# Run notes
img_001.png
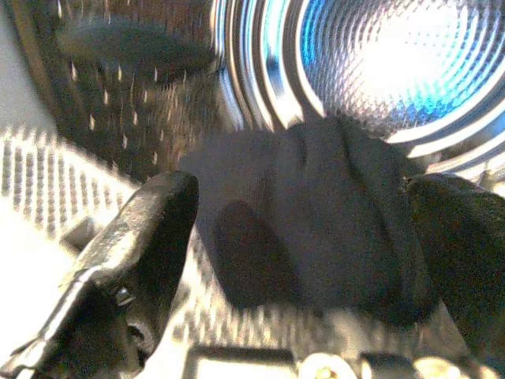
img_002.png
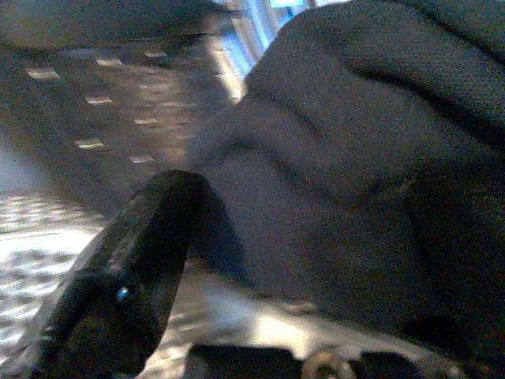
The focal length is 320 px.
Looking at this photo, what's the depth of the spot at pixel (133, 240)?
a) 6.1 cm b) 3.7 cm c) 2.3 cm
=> a
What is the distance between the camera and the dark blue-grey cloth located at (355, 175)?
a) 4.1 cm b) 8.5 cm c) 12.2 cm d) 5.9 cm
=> b
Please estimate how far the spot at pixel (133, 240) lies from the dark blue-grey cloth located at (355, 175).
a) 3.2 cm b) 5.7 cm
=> b
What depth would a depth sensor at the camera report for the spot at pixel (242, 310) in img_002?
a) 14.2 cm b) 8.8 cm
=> b
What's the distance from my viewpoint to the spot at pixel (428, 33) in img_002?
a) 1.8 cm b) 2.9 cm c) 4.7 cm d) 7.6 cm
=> d
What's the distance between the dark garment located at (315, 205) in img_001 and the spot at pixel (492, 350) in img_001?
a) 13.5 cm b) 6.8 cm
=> b
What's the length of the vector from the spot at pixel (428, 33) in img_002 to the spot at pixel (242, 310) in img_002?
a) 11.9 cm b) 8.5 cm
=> b
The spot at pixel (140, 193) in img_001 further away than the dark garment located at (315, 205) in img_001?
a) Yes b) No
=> b
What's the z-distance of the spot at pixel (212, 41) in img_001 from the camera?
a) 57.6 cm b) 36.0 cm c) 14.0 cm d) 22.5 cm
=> a
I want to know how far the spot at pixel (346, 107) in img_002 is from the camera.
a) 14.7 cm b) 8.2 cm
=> b
